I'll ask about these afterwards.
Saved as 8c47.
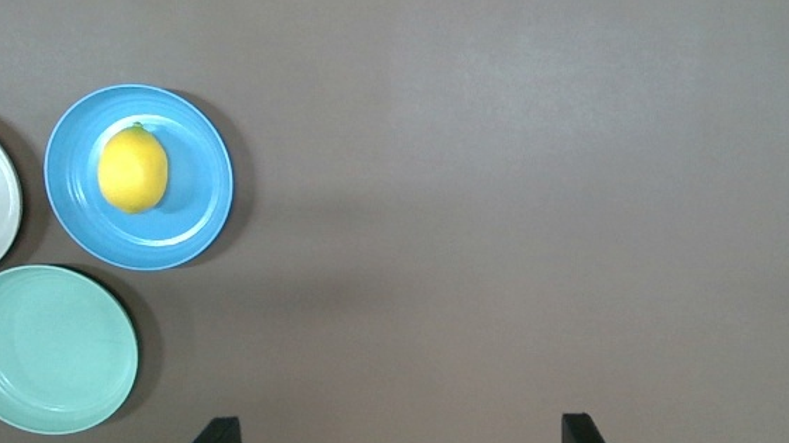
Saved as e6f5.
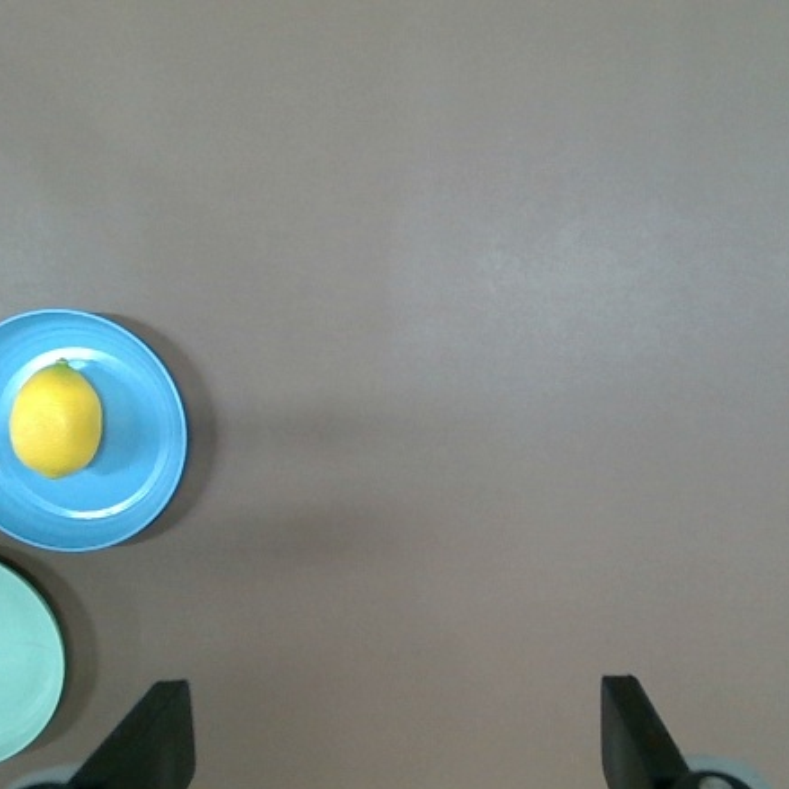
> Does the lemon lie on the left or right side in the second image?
left
